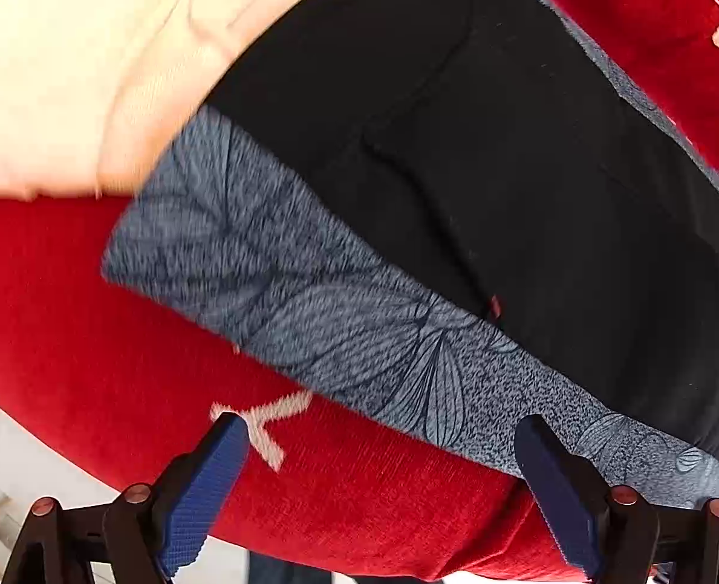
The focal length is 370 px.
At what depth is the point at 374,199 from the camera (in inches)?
4.58

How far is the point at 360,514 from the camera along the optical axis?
0.460 ft

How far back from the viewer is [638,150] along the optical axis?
212mm

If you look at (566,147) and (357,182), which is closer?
(357,182)

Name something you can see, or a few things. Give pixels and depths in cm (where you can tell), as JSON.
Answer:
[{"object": "cream cloth", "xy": [44, 54]}, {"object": "blue-grey leaf-print fabric", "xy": [328, 326], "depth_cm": 10.7}, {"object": "red cloth", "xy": [74, 338], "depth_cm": 11.0}]

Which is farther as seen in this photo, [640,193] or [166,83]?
[640,193]

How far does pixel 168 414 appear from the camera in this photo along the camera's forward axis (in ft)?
0.390

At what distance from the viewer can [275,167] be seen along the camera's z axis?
10.5cm

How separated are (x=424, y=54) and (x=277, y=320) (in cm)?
12.4

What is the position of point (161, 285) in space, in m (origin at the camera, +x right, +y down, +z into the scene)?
(-0.053, -0.002, 0.091)

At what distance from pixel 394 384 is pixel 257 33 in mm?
143

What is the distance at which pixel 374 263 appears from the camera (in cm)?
11.4

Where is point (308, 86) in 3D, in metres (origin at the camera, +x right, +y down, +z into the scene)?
(-0.018, -0.071, 0.113)

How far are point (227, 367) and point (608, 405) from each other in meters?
0.172

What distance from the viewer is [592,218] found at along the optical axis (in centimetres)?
15.6

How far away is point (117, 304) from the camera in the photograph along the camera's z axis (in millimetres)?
112

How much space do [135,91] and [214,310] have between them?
0.088m

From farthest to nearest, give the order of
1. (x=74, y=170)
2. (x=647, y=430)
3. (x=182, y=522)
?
(x=647, y=430) > (x=74, y=170) > (x=182, y=522)
